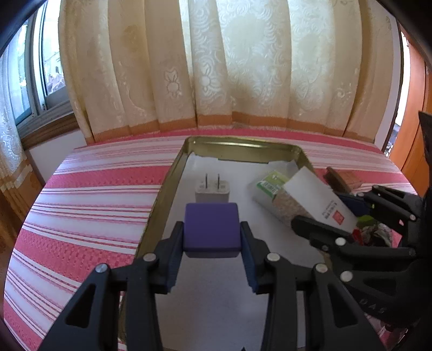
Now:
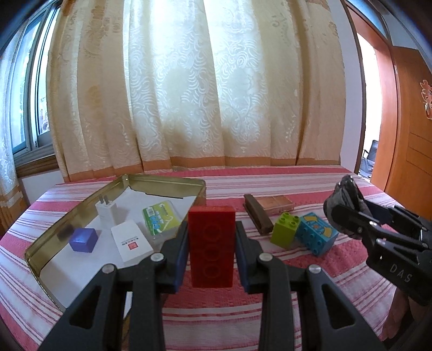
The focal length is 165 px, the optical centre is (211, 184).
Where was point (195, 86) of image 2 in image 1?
[272, 41]
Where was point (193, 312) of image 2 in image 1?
hidden
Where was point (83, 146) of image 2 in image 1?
[117, 97]
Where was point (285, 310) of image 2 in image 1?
on the gripper
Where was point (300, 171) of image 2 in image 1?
[349, 144]
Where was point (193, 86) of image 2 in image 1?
[269, 40]
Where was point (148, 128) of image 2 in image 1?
[212, 77]
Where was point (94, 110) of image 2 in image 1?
[135, 53]
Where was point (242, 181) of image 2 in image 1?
[310, 148]
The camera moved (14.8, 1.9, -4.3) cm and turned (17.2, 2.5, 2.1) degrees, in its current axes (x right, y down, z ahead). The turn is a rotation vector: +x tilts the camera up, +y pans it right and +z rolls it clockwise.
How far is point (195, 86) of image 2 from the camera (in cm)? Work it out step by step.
In image 1: (272, 41)
Lens distortion: too large to triangulate
Depth ≈ 36.5 cm
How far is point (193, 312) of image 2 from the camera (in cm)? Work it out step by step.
In image 1: hidden, so can't triangulate
Depth ≈ 13.0 cm
